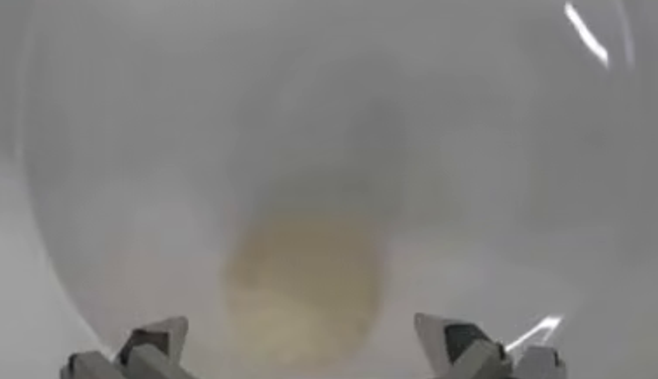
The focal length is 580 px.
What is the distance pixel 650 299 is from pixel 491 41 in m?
0.19

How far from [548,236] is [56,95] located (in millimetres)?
276

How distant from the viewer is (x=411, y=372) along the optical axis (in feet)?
1.09

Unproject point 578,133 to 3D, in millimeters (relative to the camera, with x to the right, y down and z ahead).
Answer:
(139, -31, 337)

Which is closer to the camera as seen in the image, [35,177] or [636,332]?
[35,177]

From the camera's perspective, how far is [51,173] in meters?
0.27

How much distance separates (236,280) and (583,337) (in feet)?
0.69

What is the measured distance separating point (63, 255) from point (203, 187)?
7.8cm

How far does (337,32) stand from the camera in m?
0.30

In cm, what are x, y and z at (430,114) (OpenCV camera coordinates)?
(5.3, -4.0, 31.6)

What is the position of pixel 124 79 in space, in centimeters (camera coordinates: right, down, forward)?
(-10.1, -5.4, 27.7)

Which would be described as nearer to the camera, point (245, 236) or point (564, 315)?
point (245, 236)

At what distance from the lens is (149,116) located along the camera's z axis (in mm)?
282

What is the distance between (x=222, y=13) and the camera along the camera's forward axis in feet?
0.94

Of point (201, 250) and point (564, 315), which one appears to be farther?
point (564, 315)

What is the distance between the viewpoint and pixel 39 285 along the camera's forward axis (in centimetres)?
28.3

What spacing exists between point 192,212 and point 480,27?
7.12 inches

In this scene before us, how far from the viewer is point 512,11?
0.32 metres

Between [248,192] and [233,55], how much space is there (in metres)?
0.07

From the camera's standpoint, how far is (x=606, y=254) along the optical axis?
0.35 m

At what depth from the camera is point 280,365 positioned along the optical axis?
1.034 ft
